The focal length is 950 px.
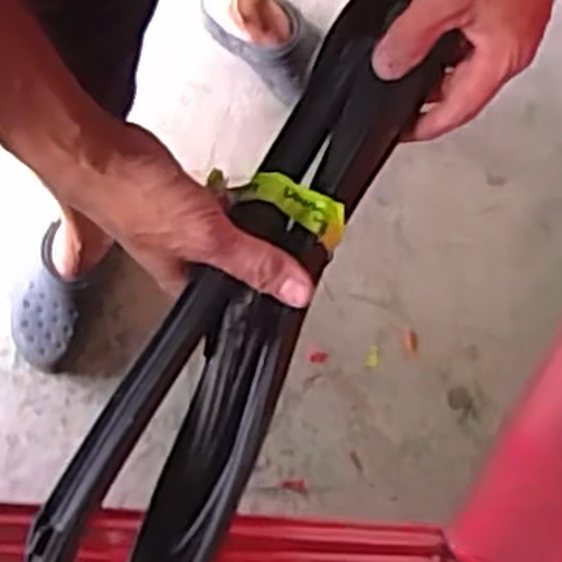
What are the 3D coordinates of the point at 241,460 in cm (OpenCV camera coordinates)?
(-2.2, 9.7, 52.6)

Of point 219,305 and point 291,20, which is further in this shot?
point 291,20

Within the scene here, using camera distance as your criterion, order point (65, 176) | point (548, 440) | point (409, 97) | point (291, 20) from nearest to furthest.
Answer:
point (65, 176), point (409, 97), point (548, 440), point (291, 20)

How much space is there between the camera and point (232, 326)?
51.8 cm

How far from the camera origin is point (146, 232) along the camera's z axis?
498 millimetres

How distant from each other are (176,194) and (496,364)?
904 mm

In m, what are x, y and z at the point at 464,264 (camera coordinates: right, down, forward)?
(0.246, -0.023, 1.331)

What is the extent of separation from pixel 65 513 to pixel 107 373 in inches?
31.93

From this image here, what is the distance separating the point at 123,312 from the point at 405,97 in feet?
2.55

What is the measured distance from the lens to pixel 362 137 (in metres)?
0.57

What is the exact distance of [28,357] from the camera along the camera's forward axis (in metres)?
1.24

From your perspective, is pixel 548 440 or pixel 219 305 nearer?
pixel 219 305

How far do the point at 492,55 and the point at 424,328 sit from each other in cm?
81.6

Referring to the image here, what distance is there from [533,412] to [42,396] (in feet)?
2.16

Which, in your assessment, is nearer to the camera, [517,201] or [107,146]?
[107,146]

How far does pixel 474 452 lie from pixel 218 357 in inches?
33.77

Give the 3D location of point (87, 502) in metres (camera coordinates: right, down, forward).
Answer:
(-0.097, 0.111, 0.478)

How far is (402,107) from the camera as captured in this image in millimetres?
573

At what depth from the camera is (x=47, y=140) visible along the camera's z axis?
47.8 cm

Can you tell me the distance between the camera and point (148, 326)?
128.1cm

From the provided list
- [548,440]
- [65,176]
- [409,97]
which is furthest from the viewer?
[548,440]

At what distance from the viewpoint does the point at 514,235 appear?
1352 millimetres

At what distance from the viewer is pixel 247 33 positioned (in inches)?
49.73
